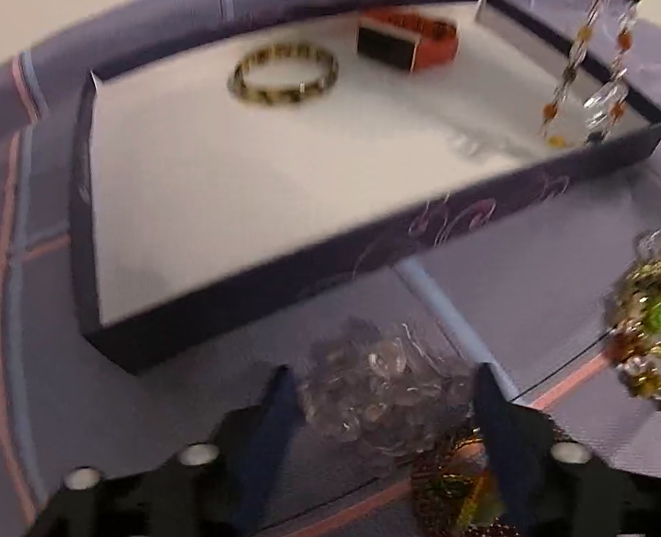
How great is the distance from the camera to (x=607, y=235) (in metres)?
0.159

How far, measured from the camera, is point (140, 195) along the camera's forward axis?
0.578 feet

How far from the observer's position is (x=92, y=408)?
12.3cm

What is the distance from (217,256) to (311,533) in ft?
0.342

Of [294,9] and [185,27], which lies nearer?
[294,9]

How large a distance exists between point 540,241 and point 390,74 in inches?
5.37

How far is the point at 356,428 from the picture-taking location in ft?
0.395

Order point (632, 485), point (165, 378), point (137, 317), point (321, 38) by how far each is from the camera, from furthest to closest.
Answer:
point (321, 38) → point (165, 378) → point (137, 317) → point (632, 485)

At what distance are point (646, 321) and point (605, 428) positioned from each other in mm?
49

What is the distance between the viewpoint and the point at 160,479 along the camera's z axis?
0.222 ft

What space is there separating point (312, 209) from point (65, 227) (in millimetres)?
123

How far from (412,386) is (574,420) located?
58 mm

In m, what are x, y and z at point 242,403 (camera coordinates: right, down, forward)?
(-0.029, 0.043, 0.126)

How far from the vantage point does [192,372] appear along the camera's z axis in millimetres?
132

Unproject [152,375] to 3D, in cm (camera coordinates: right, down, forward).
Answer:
(-6.2, 3.6, 13.1)

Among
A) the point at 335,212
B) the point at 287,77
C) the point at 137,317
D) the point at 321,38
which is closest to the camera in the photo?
the point at 137,317

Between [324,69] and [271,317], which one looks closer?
[271,317]

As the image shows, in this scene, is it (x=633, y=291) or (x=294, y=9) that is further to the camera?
(x=294, y=9)

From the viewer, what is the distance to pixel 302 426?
12.1 centimetres

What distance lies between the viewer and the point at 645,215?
0.166 m

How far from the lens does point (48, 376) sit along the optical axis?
0.423 feet

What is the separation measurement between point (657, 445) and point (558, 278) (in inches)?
3.11

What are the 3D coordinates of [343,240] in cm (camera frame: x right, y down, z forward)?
(0.4, -0.9, 12.6)
